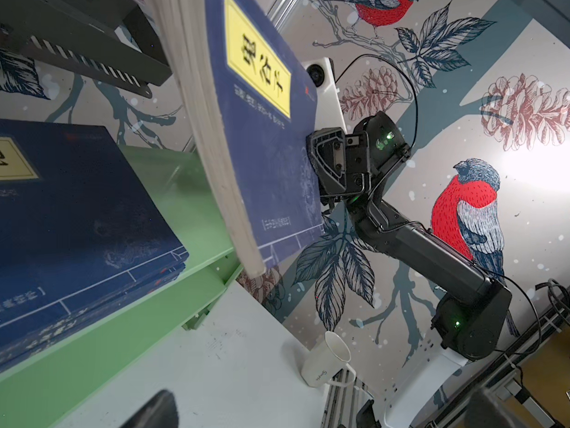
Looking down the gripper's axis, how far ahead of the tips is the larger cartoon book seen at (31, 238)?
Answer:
roughly 3.7 inches
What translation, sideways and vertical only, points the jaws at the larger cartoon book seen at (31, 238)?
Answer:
6.3 inches to the left / 0.1 inches up
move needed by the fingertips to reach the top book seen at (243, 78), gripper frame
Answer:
1.3 inches to the left / 3.1 inches up / 3.9 inches forward
